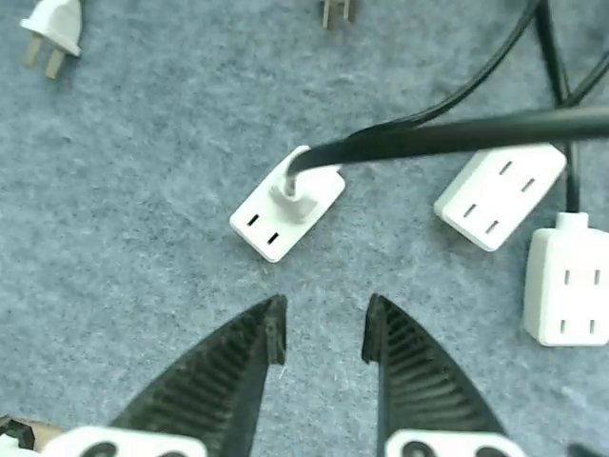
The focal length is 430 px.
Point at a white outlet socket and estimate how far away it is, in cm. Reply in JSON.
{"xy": [286, 203], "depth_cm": 18.1}
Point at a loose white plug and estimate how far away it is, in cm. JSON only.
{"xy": [52, 29], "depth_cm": 19.0}
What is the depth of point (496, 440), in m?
0.076
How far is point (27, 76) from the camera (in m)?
0.212
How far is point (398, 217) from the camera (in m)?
0.201
